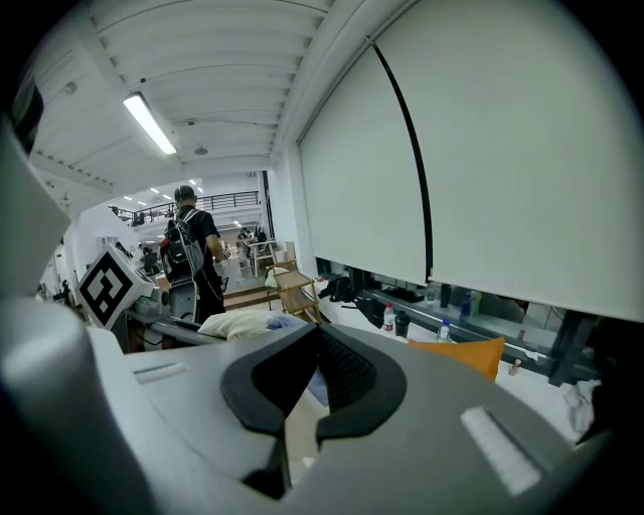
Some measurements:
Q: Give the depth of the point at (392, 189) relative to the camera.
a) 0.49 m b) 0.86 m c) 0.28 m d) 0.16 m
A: b) 0.86 m
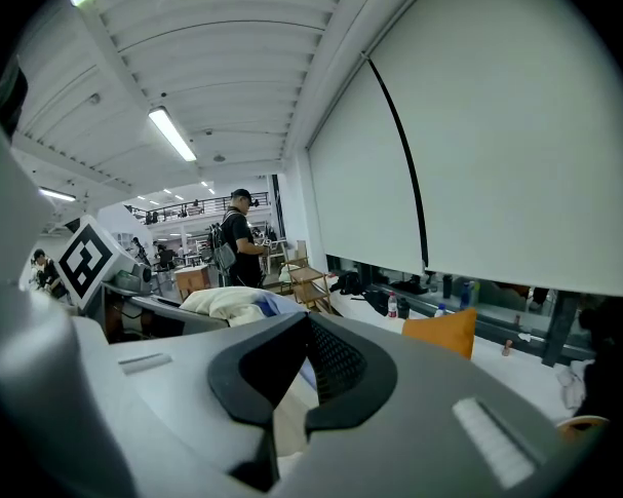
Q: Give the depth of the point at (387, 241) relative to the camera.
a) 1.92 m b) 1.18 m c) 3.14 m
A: b) 1.18 m
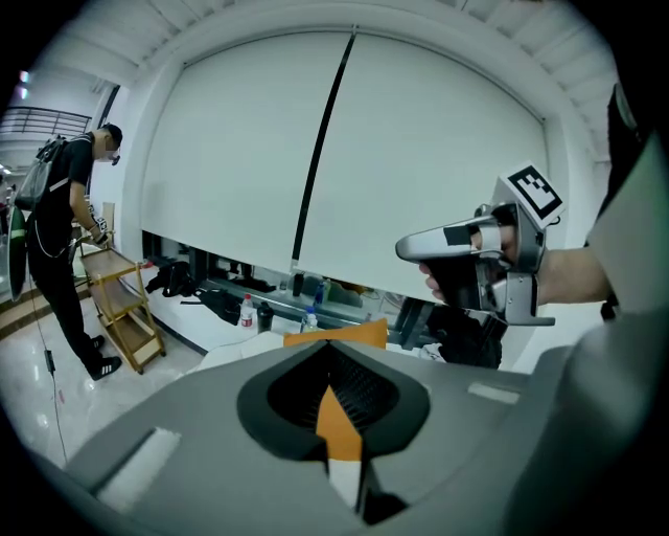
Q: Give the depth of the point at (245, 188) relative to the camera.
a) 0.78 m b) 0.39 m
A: a) 0.78 m
